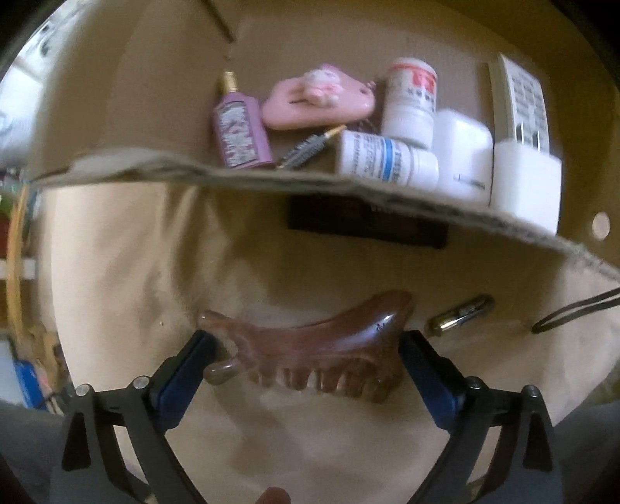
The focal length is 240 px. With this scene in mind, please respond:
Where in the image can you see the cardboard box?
(348, 186)

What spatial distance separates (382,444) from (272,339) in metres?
0.086

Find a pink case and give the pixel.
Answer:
[318,97]

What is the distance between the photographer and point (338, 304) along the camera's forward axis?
4.08 inches

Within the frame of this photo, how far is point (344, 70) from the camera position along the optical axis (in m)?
0.099

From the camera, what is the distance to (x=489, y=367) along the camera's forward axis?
0.333 feet

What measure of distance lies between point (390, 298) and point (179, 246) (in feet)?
0.337

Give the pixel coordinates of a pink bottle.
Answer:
(238, 133)

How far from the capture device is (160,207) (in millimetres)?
107

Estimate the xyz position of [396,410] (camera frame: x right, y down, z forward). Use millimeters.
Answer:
(46, 76, 100)

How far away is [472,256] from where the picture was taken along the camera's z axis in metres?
0.105

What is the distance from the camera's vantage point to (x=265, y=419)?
9.9cm

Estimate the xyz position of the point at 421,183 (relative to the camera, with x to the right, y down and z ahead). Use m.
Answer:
(0.050, -0.036, 0.093)

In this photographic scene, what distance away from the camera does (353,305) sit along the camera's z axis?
0.104 metres

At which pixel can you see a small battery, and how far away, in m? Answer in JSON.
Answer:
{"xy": [460, 316], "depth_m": 0.102}

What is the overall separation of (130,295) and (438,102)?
0.205m

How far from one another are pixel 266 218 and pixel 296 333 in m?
0.053

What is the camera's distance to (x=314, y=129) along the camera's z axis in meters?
0.110
